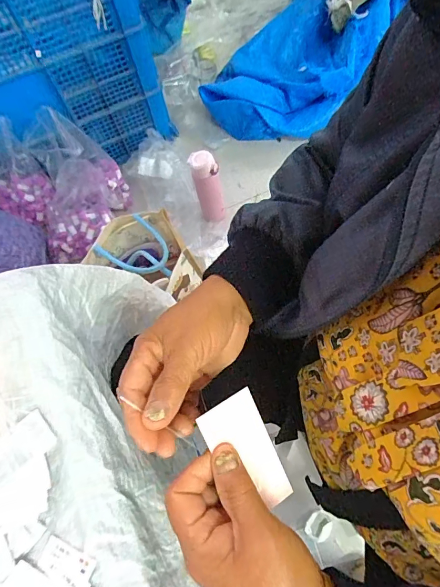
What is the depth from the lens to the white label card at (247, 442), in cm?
28.2
